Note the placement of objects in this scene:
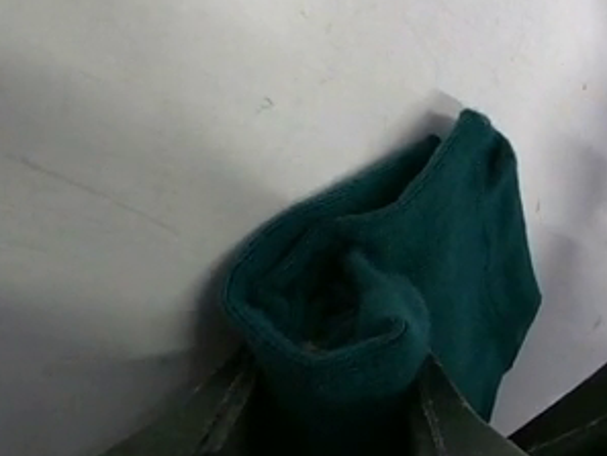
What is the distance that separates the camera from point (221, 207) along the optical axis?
0.141 meters

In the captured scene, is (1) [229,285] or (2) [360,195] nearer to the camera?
(1) [229,285]

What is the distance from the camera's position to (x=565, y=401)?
18.9 cm

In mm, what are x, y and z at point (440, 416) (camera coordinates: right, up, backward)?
(18, -25, -104)

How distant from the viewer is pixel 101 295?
0.417 feet

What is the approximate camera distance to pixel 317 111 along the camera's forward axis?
153 mm

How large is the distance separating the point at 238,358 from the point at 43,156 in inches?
1.76

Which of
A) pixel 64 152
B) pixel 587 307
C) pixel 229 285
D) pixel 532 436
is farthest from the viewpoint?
pixel 587 307

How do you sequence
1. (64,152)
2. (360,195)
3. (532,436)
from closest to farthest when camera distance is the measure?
(64,152), (360,195), (532,436)

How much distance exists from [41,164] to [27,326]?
0.024 meters

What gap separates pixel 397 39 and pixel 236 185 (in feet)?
0.163

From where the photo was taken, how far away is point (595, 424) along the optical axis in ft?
0.586

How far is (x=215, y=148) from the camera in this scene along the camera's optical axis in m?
0.137

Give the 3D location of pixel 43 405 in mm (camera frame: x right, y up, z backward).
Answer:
(-39, -27, -124)

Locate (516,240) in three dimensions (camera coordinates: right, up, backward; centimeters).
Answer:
(5.3, -0.3, -19.7)

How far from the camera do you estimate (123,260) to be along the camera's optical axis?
0.423 ft

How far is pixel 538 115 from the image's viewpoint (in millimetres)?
214

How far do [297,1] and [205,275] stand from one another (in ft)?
0.166

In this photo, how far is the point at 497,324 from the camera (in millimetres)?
202

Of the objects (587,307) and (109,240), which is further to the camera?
(587,307)

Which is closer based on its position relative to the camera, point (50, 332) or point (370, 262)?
point (50, 332)

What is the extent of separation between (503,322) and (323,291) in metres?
0.070
